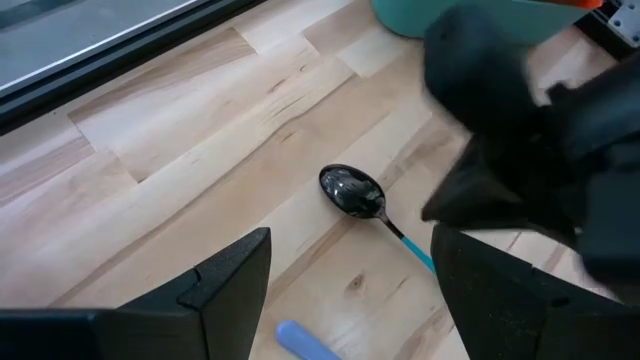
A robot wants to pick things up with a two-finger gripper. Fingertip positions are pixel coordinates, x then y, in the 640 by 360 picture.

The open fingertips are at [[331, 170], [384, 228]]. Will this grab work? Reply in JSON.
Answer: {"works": false, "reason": "slips"}

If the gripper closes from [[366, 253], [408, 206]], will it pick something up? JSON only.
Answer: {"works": false, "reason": "slips"}

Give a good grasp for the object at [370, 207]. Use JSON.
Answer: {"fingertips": [[336, 223], [379, 179]]}

